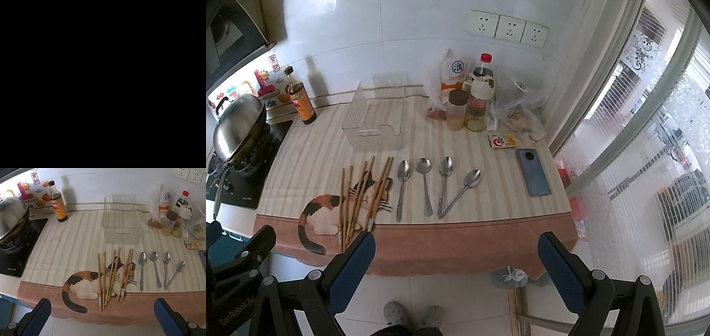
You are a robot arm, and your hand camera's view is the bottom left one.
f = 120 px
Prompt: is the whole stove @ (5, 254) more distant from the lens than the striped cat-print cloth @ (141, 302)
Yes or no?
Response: Yes

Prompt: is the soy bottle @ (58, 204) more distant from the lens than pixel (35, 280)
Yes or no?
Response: Yes

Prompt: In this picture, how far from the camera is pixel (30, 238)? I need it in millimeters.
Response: 555 millimeters

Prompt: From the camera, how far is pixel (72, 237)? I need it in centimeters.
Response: 54.2 centimeters

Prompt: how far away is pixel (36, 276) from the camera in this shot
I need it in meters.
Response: 0.435 meters

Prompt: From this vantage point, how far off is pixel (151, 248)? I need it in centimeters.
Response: 48.6 centimeters

